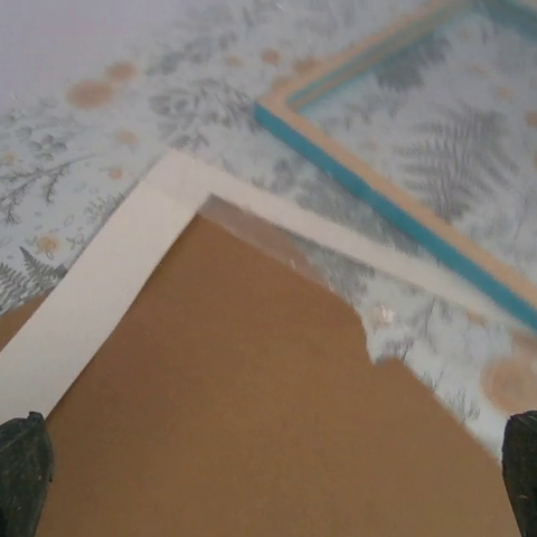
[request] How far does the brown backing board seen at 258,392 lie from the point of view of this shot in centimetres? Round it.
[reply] 28
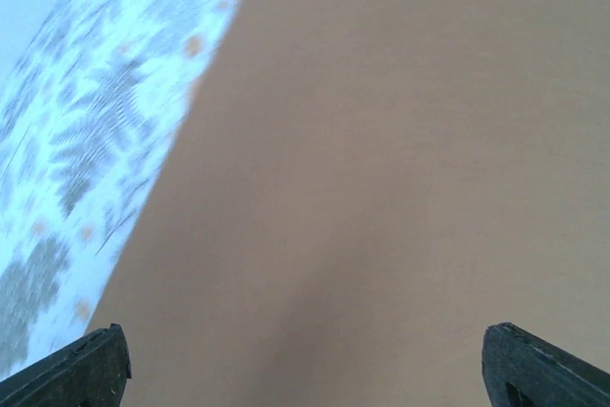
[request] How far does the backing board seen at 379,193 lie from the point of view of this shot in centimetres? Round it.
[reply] 24
